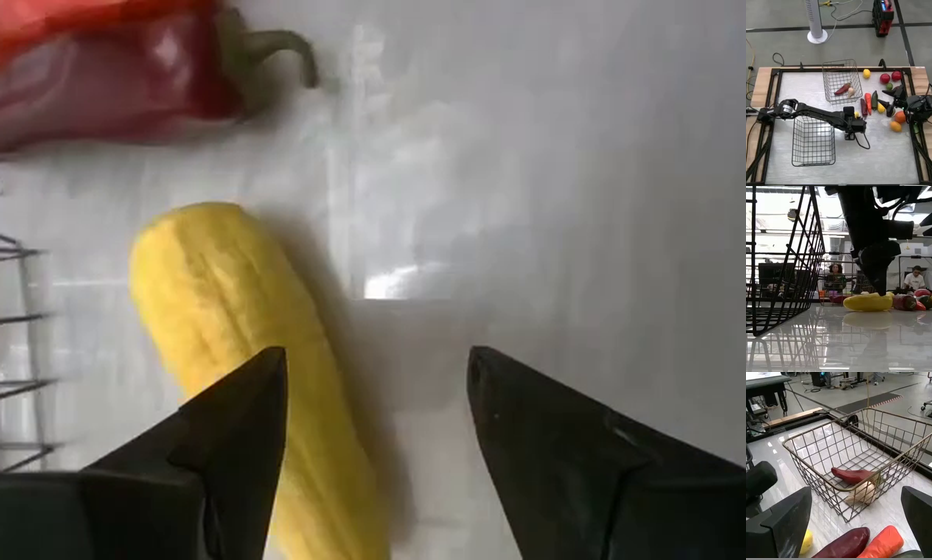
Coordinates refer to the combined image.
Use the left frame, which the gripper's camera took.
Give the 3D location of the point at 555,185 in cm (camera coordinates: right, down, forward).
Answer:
(4.9, -2.6, 14.2)

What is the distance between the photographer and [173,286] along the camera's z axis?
129 mm

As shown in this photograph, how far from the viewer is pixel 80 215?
181mm

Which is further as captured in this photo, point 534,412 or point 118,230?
point 118,230

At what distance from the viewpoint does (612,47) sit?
13.8cm

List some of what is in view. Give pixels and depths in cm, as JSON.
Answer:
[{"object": "yellow corn cob", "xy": [242, 342], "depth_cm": 12.8}, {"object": "dark red pepper", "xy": [110, 93], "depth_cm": 13.2}]

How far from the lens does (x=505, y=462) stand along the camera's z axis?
0.292 feet

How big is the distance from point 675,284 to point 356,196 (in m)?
0.089

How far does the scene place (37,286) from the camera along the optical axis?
0.609 ft

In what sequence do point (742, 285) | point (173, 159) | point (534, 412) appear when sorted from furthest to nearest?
point (173, 159) > point (742, 285) > point (534, 412)

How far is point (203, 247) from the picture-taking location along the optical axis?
13.0 centimetres

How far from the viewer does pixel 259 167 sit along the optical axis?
0.536ft

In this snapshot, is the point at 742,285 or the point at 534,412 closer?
the point at 534,412

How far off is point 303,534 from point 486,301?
80 millimetres

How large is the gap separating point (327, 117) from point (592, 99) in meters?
0.075

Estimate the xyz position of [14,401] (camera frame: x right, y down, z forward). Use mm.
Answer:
(-144, 49, 189)

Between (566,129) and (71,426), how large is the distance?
0.652ft

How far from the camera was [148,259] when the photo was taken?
5.14 inches
